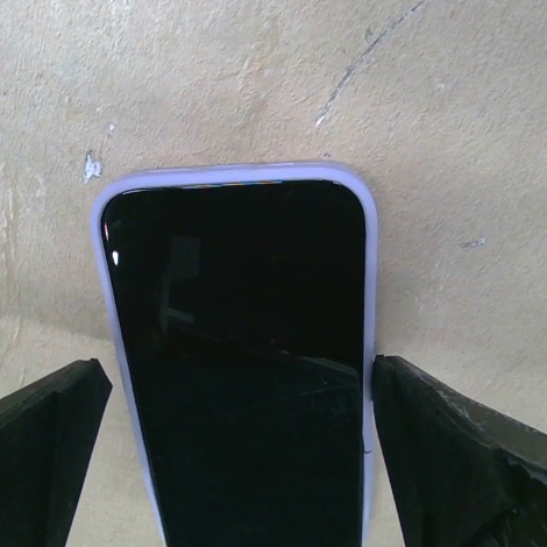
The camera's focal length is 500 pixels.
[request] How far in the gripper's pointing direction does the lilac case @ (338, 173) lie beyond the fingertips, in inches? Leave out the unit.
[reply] 1.1
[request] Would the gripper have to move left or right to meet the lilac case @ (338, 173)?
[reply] right
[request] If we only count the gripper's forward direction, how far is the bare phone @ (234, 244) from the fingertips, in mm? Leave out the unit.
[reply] 18
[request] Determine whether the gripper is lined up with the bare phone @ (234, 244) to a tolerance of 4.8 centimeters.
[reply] Yes
